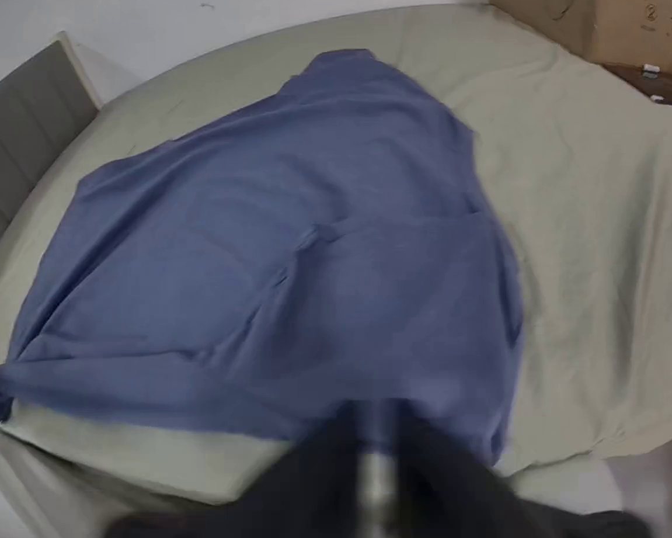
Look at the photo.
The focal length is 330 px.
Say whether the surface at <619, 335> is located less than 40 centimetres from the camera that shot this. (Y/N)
Y.
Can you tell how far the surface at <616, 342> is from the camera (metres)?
0.18 metres.
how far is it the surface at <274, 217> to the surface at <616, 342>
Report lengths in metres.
0.29 metres.
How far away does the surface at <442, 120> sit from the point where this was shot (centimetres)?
34 centimetres.
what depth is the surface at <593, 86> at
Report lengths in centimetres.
38 centimetres.
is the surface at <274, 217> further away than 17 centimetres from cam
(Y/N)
Y.
